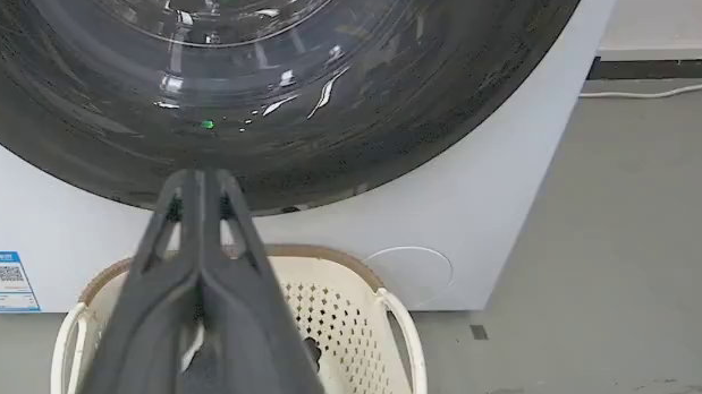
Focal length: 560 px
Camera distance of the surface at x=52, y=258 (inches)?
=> From the lens, the surface at x=52, y=258 is about 21.3 inches away.
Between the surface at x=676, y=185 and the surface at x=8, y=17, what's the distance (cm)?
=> A string stretched from the surface at x=676, y=185 to the surface at x=8, y=17 would measure 95.8 centimetres.
